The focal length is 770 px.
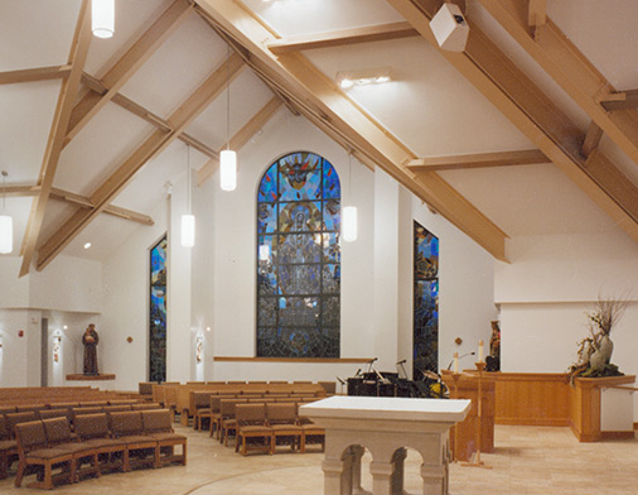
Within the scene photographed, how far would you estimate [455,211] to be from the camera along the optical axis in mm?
10788

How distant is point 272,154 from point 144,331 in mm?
4888

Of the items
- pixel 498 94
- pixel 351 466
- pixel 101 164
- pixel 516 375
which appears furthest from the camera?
pixel 101 164

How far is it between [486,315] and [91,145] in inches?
310

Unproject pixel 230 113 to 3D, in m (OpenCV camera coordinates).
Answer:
(-1.79, -2.71, 15.30)

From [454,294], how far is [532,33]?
29.0ft

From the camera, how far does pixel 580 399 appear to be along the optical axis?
30.8 feet

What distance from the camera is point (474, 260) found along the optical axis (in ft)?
49.1

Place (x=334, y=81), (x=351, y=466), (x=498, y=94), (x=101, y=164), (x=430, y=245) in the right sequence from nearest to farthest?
(x=351, y=466)
(x=498, y=94)
(x=334, y=81)
(x=101, y=164)
(x=430, y=245)

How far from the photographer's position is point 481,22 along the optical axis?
737 cm

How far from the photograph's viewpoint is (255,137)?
673 inches

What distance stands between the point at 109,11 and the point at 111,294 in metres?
11.4

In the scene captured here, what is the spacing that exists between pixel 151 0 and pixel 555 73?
232 inches

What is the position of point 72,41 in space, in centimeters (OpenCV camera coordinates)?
(-314, -263, 955)

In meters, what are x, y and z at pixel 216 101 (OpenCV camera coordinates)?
(-2.00, -2.83, 14.72)

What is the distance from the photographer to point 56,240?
1405 cm

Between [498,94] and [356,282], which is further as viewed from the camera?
[356,282]

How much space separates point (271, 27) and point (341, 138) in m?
6.74

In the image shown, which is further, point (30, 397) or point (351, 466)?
point (30, 397)

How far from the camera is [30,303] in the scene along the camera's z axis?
13929 millimetres

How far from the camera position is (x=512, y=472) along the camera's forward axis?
694cm

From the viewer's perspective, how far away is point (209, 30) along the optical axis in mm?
12158

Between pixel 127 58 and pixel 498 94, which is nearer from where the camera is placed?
pixel 498 94
